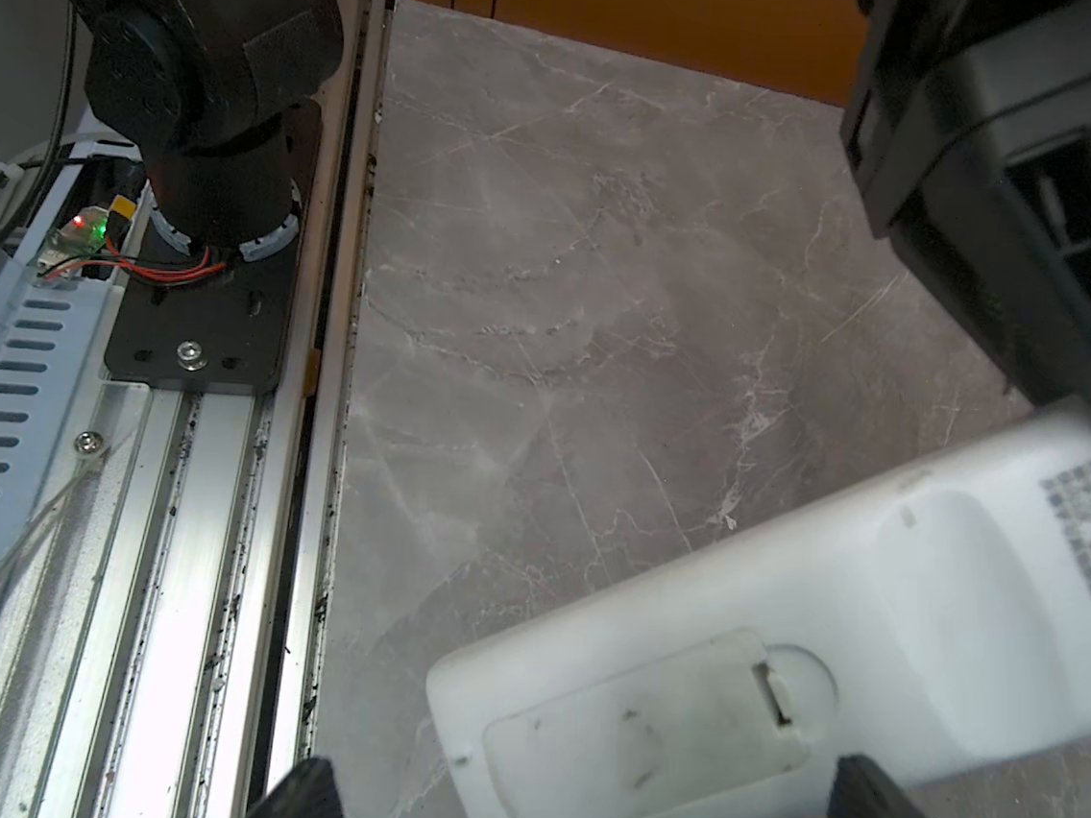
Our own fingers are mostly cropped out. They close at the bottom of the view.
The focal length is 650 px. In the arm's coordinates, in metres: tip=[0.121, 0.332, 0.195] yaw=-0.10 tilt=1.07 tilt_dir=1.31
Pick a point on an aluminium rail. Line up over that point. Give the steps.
Aluminium rail: pixel (195, 513)
Spot straight below the gripper: (531, 810)
Gap right in the image ≈ -0.119 m
Gap up in the image ≈ 0.111 m
Image right, in the arm's axes = (cos(yaw), sin(yaw)) = (cos(-0.10), sin(-0.10)) = (0.995, -0.100)
Image up, in the arm's axes = (-sin(yaw), cos(yaw)) = (0.100, 0.995)
Move = gap right × image right + gap up × image up = -0.119 × (0.995, -0.100) + 0.111 × (0.100, 0.995) = (-0.107, 0.122) m
Target = tip + move = (0.121, 0.332) + (-0.107, 0.122) = (0.014, 0.454) m
Distance to move = √((-0.107)² + 0.122²) = 0.162 m
Lined up before the move (within 0.02 m)? 0.162 ≥ 0.02, so no
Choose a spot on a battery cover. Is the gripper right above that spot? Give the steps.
Battery cover: pixel (653, 740)
Spot straight below the gripper: (531, 810)
Gap right in the image ≈ 0.018 m
Gap up in the image ≈ 0.009 m
Image right, in the arm's axes = (cos(yaw), sin(yaw)) = (cos(-0.10), sin(-0.10)) = (0.995, -0.100)
Image up, in the arm's axes = (-sin(yaw), cos(yaw)) = (0.100, 0.995)
Move = gap right × image right + gap up × image up = 0.018 × (0.995, -0.100) + 0.009 × (0.100, 0.995) = (0.019, 0.007) m
Target = tip + move = (0.121, 0.332) + (0.019, 0.007) = (0.140, 0.339) m
Distance to move = √(0.019² + 0.007²) = 0.02025 m
Lined up (within 0.02 m)? 0.02025 ≥ 0.02, so no
